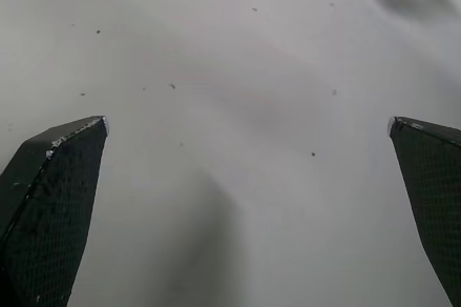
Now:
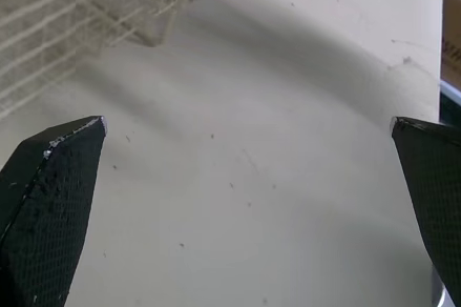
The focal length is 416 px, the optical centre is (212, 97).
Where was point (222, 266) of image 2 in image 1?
[294, 28]
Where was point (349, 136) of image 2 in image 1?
out of view
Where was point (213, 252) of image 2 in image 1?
[287, 13]
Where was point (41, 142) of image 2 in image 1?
on the gripper
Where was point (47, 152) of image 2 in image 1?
on the gripper
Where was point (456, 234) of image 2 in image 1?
on the gripper
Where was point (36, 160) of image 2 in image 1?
on the gripper
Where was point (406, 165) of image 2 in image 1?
on the gripper
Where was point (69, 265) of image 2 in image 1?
on the gripper
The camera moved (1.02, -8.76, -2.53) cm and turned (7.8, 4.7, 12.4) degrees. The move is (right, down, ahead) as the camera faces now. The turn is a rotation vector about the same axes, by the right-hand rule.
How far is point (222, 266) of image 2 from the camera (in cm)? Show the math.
In image 1: (294, 28)
Lens distortion: small
Corrected for the turn = (294, 28) rotated by (-7.8, -4.7, -12.4) degrees = (248, 73)
Disparity in y = 73 - 266 = -193 px
Pixels from centre = 73 - 97 = -24 px
Depth = (focal length · move down - pixels from centre · move ahead) / disparity = (416 · (-8.76) - (-24) · (-2.53)) / (-193) = (-3644.16 - 60.72) / (-193) = -3704.88 / (-193) = 19.2 cm
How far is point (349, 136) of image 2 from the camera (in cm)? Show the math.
In image 1: out of view, so can't triangulate
Depth ≈ 29.0 cm
